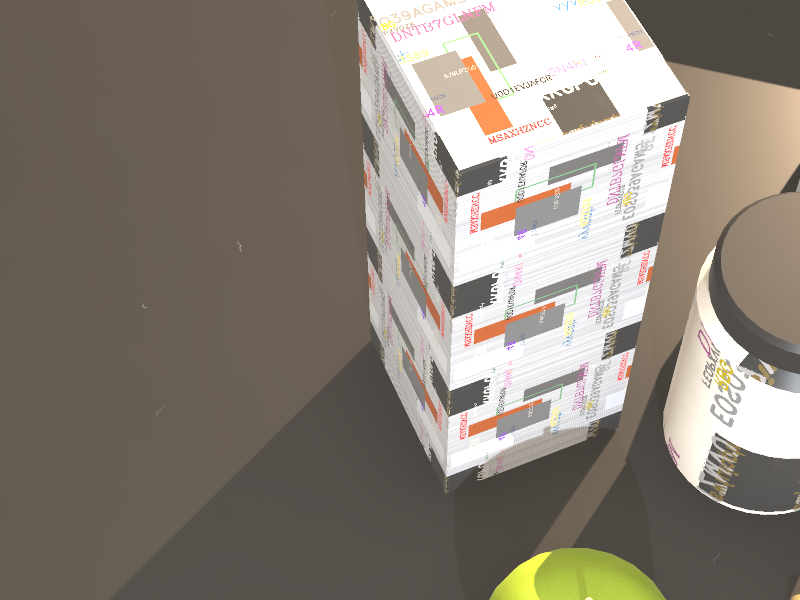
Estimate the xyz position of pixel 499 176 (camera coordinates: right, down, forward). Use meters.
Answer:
(0.028, -0.034, 0.447)

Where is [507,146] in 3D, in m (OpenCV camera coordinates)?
(0.030, -0.042, 0.443)

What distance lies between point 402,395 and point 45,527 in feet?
0.463

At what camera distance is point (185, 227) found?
66.7cm

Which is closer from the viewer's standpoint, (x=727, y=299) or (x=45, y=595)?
(x=727, y=299)

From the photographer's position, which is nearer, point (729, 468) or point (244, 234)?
point (729, 468)

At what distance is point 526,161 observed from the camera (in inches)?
17.56

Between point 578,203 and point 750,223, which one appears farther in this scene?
point 750,223

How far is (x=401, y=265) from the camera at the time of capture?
540 millimetres

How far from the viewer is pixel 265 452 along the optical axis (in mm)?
609

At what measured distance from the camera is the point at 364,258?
2.159 feet

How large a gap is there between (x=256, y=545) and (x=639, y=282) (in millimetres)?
173

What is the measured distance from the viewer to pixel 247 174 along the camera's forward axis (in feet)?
2.239

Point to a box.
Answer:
(511, 216)

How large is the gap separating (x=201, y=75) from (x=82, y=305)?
128 millimetres

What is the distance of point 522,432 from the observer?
583mm

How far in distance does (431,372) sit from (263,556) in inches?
3.83

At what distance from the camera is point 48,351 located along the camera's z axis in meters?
0.634
